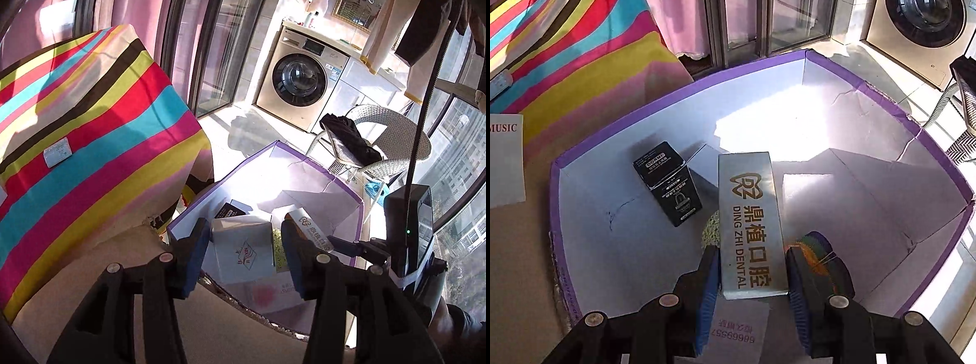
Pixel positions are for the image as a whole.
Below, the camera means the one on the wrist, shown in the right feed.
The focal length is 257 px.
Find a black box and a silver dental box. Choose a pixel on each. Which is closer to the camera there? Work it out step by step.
Black box: pixel (669, 184), depth ≈ 21.6 cm
Silver dental box: pixel (750, 222), depth ≈ 12.1 cm
Comparison: 12.1 < 21.6
Closer to the camera: silver dental box
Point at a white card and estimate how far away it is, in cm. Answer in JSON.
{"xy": [737, 337], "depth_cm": 18.4}
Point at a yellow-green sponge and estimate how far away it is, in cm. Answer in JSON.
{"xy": [710, 225], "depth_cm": 22.7}
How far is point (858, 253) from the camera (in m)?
0.254
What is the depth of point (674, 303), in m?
0.075
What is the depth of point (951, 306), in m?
0.592
